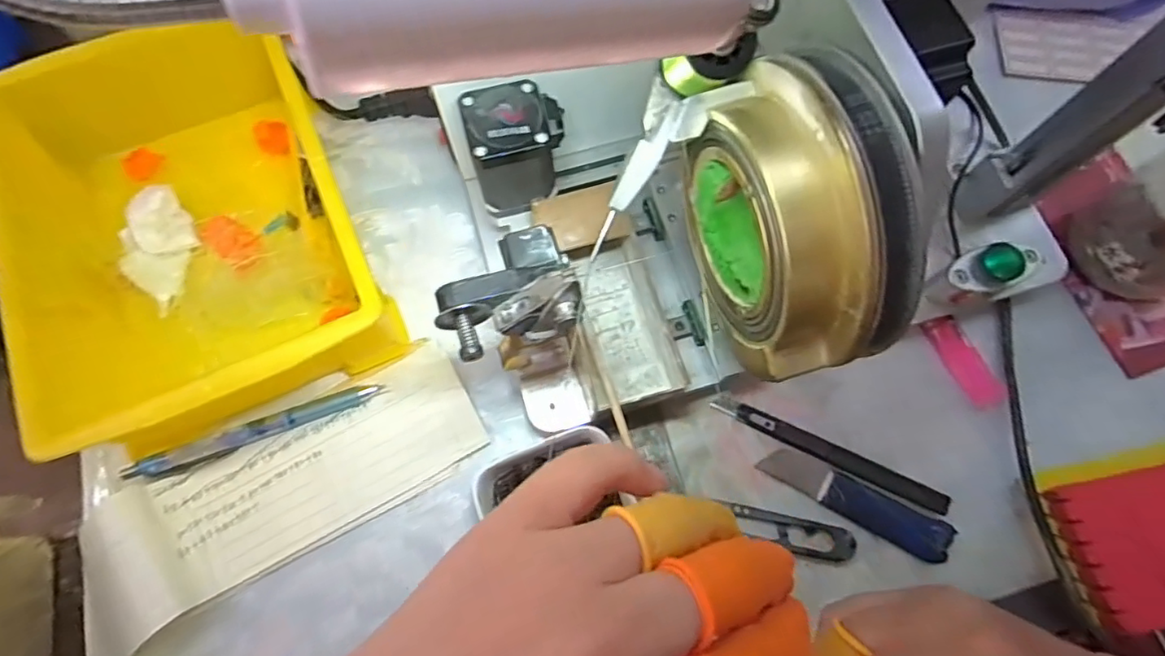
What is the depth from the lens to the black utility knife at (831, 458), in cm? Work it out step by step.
Edge pixels: (711, 399), (949, 507)
True size across the view ≈ 15.3 cm
Apparent size = √((949 - 711)² + (507 - 399)²) = 261 px
Focal length ≈ 590 px
Distance = focal length × true size / apparent size = 590 × 15.3 / 261 = 34.6 cm
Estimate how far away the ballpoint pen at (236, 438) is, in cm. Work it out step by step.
Edge pixels: (123, 478), (383, 388)
True size across the view ≈ 15.9 cm
Apparent size = √((383 - 123)² + (478 - 388)²) = 275 px
Distance = focal length × true size / apparent size = 590 × 15.9 / 275 = 34.1 cm
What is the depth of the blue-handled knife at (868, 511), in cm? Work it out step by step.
Edge pixels: (762, 458), (948, 548)
True size across the view ≈ 11.8 cm
Apparent size = √((948 - 762)² + (548 - 458)²) = 207 px
Distance = focal length × true size / apparent size = 590 × 11.8 / 207 = 33.6 cm
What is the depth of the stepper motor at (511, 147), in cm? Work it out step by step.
Edge pixels: (496, 84), (528, 210)
True size across the view ≈ 7.0 cm
Apparent size = √((528 - 496)² + (210 - 84)²) = 130 px
Distance = focal length × true size / apparent size = 590 × 7.0 / 130 = 31.8 cm
